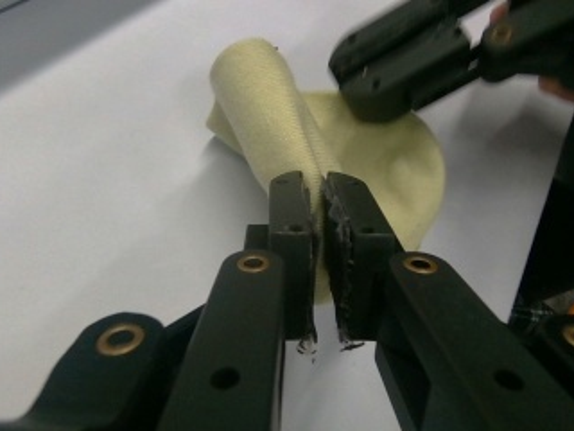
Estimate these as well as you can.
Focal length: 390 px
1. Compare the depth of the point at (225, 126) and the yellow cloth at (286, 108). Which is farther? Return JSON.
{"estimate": "point at (225, 126)"}
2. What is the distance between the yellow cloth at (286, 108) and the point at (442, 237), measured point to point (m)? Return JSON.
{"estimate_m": 0.098}
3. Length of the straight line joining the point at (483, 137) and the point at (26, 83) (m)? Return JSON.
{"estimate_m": 0.207}
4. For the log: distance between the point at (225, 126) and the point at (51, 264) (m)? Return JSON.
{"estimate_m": 0.073}
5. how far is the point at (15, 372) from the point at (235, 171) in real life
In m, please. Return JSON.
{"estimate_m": 0.094}
